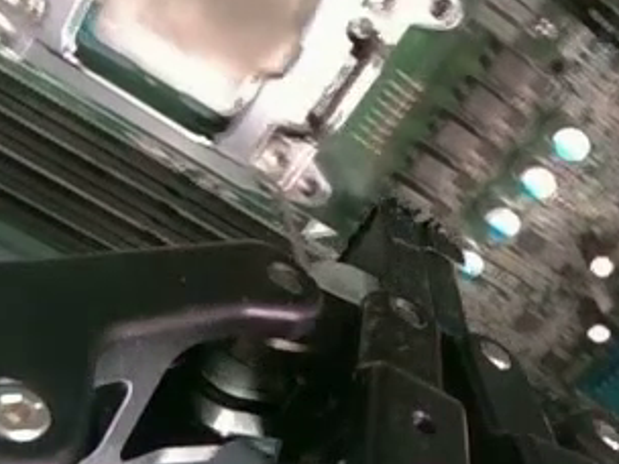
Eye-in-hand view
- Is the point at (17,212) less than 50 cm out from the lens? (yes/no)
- Yes
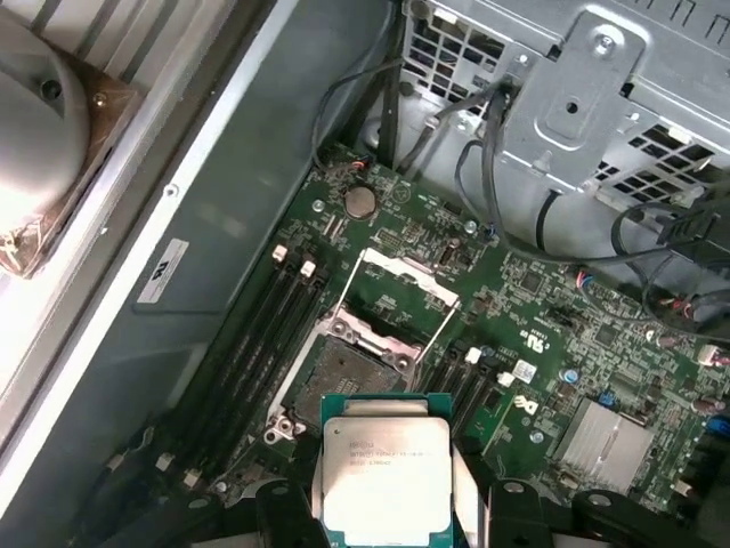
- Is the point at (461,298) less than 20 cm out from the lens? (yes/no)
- No
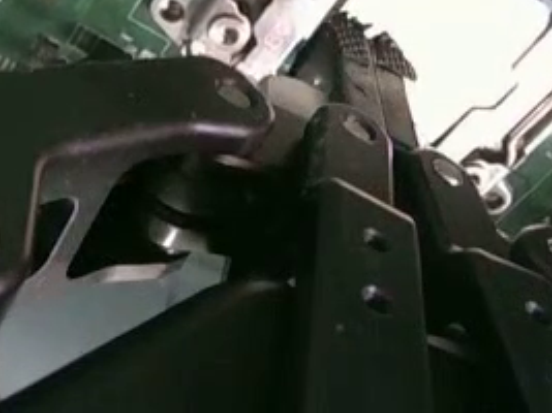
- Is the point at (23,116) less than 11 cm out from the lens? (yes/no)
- Yes
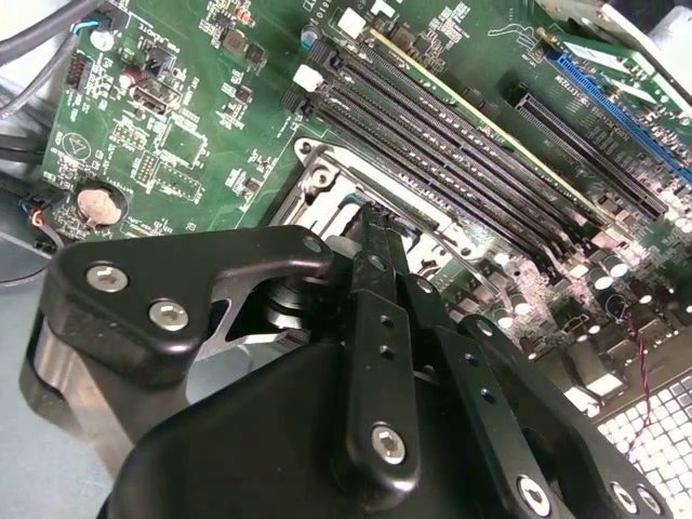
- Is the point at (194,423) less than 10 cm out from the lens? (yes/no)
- Yes
